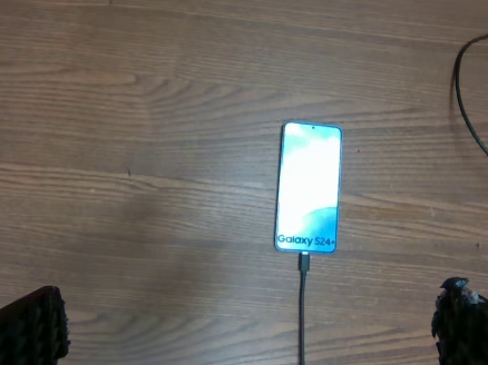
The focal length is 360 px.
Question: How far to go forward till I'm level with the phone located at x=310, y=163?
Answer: approx. 13.4 in

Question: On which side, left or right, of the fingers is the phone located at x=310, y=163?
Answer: right

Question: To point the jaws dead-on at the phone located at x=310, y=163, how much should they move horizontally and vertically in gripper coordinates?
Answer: right 3.4 in, then down 4.2 in

